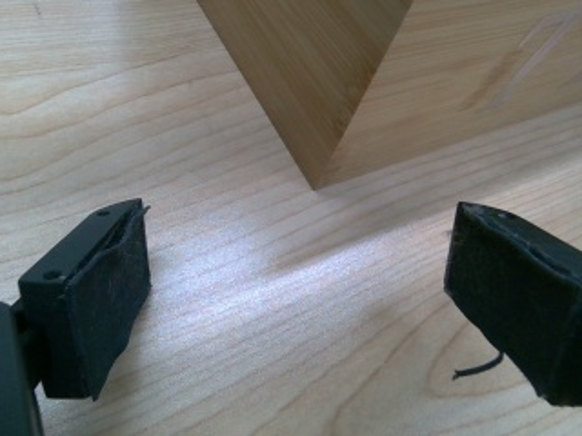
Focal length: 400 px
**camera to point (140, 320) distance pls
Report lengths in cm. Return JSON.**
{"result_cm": 9.4}

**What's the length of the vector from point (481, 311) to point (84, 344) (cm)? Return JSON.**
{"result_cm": 7.6}

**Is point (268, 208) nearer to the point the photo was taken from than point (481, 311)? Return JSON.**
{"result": false}

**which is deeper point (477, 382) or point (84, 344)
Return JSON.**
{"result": "point (477, 382)"}

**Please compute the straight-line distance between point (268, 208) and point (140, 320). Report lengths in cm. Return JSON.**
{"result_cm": 4.8}

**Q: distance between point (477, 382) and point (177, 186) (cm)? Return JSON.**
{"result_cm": 9.8}

